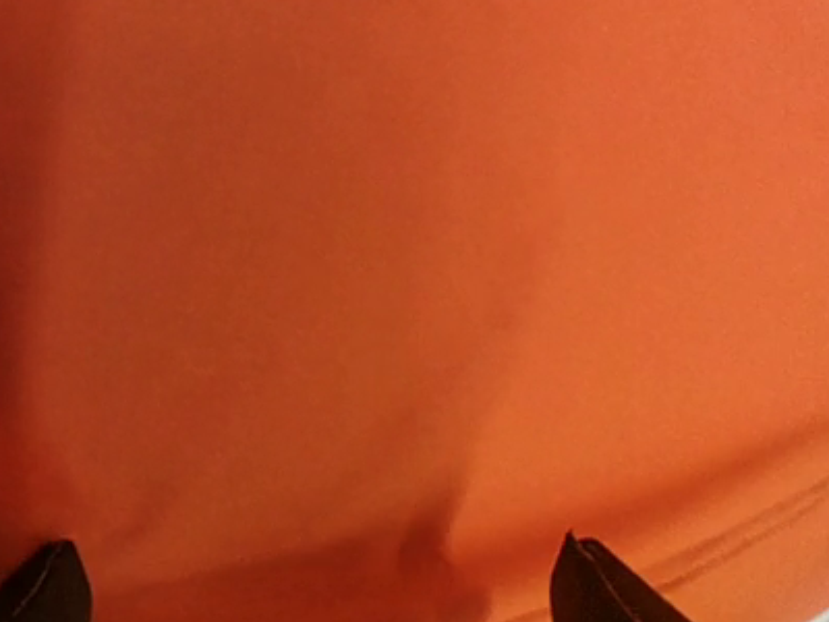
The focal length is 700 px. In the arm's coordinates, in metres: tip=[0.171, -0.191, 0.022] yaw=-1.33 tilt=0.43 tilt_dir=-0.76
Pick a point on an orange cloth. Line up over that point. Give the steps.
Orange cloth: pixel (297, 162)
Spot straight below the gripper: (285, 530)
Offset right in the picture ≈ 0.004 m
Offset up in the picture ≈ 0.060 m
Picture right, in the arm's axes = (cos(yaw), sin(yaw)) = (cos(-1.33), sin(-1.33)) = (0.238, -0.971)
Picture up, in the arm's axes = (-sin(yaw), cos(yaw)) = (0.971, 0.238)
Move = offset right · picture right + offset up · picture up = 0.004 · (0.238, -0.971) + 0.060 · (0.971, 0.238) = (0.059, 0.010) m
Goal = tip + move = (0.171, -0.191) + (0.059, 0.010) = (0.230, -0.181) m
Distance to move = √(0.059² + 0.010²) = 0.060 m
Lined up to begin with (within 0.02 m)? 0.060 ≥ 0.02, so no
